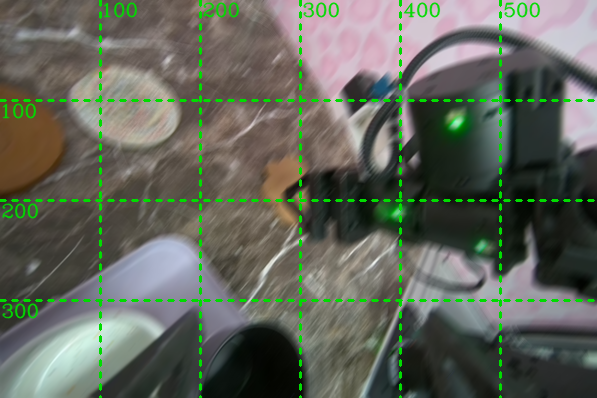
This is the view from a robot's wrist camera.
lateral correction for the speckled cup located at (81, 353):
Left
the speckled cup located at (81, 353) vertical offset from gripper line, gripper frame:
118 millimeters down
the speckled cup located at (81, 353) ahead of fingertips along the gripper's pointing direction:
60 millimeters
